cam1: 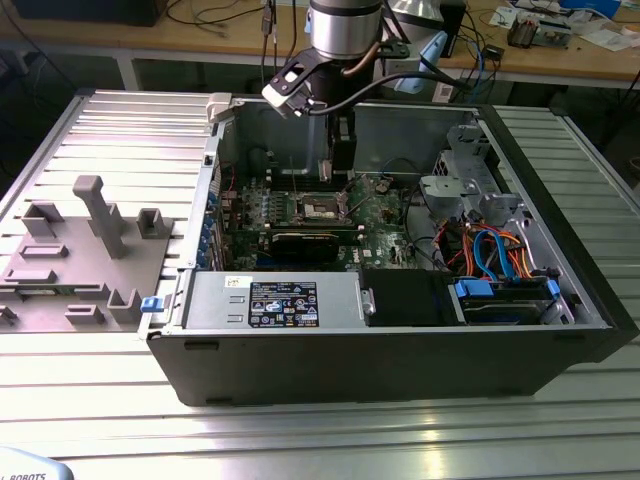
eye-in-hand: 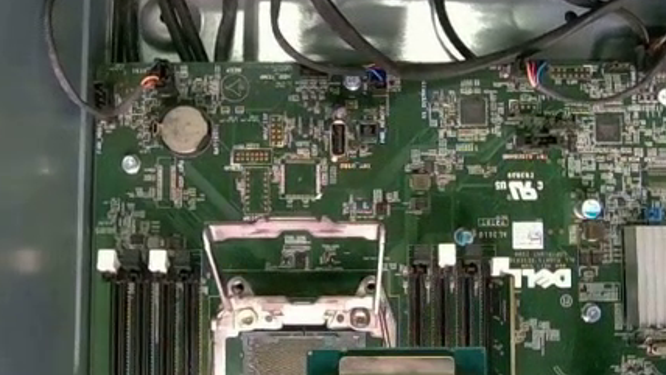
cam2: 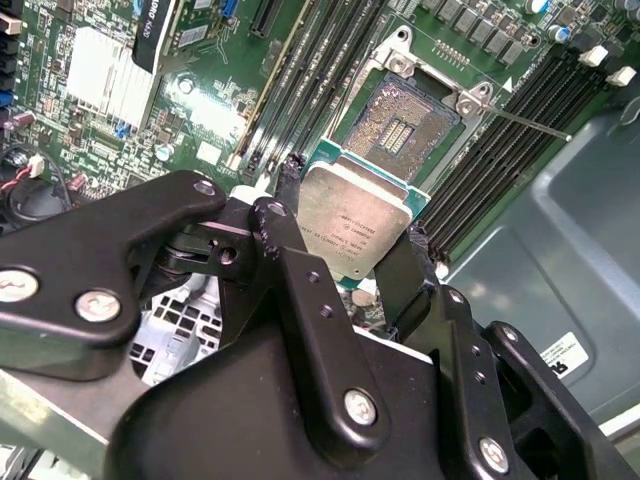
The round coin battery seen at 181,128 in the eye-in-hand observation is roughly 2 cm across.
